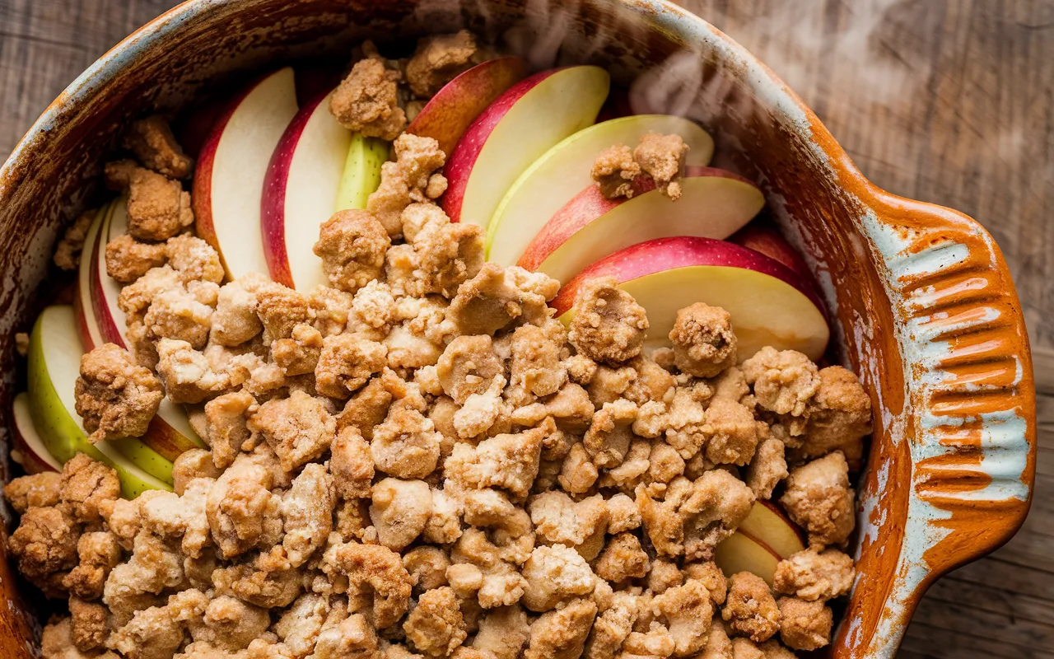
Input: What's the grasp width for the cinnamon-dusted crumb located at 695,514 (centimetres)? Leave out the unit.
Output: 2.1
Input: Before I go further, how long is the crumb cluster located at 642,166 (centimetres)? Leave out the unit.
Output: 2.5
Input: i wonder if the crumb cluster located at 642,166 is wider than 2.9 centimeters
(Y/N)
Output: N.
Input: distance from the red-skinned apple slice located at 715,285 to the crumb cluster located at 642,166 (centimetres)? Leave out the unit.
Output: 3.6
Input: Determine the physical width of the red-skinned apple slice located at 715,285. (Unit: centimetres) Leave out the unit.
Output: 3.1
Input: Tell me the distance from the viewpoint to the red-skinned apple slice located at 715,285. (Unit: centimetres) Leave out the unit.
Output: 32.1
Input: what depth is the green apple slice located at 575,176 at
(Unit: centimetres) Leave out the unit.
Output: 33.1
